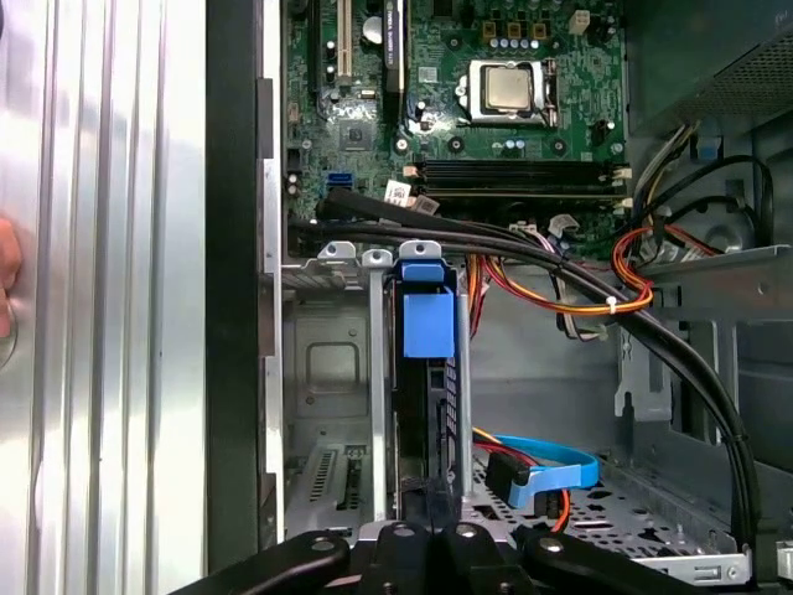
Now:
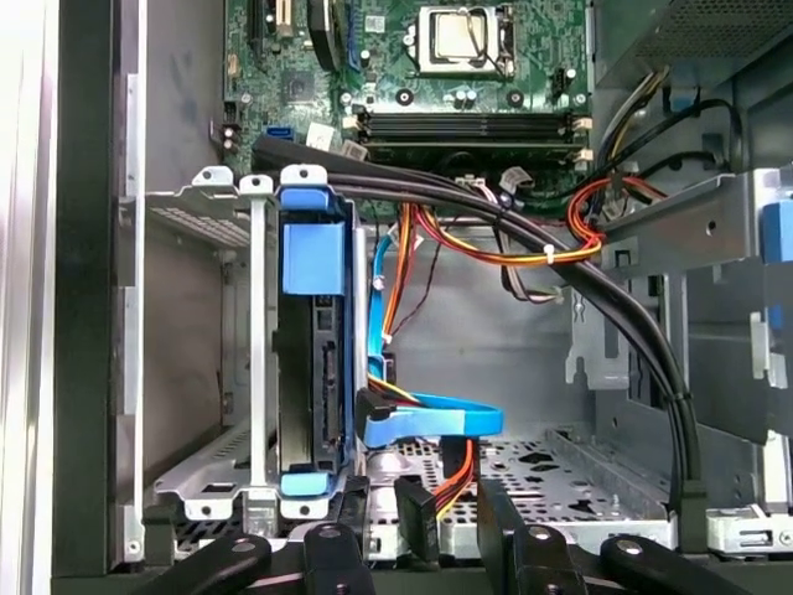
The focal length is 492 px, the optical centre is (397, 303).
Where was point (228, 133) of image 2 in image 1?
[292, 179]
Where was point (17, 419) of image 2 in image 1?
[82, 453]
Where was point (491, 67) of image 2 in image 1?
[537, 117]
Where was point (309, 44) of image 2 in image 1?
[367, 93]
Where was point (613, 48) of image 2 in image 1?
[650, 103]
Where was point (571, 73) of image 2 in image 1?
[611, 125]
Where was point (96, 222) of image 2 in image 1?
[243, 299]
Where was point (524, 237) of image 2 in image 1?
[583, 286]
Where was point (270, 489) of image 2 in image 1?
hidden
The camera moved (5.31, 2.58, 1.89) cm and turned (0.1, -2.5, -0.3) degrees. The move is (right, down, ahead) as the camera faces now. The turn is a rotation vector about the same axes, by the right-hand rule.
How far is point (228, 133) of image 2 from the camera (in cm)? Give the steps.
Match in image 1: (292, 179)
Lens distortion: small
Corrected for the turn = (292, 179) rotated by (-0.1, 2.5, 0.3) degrees = (315, 180)
Shift in x = 315 - 228 = 87 px
Pixels from centre = 315 - 397 = -82 px
Depth = (focal length * move right - pixels from centre * move ahead) / shift = (492 * 5.31 - (-82) * 1.89) / 87 = (2612.52 - (-154.98)) / 87 = 2767.5 / 87 = 31.8 cm
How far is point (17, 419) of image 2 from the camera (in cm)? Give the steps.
Match in image 1: (82, 453)
Lens distortion: small
Corrected for the turn = (82, 453) rotated by (-0.1, 2.5, 0.3) degrees = (111, 448)
Shift in x = 111 - 17 = 94 px
Pixels from centre = 111 - 397 = -286 px
Depth = (focal length * move right - pixels from centre * move ahead) / shift = (492 * 5.31 - (-286) * 1.89) / 94 = (2612.52 - (-540.54)) / 94 = 3153.06 / 94 = 33.5 cm
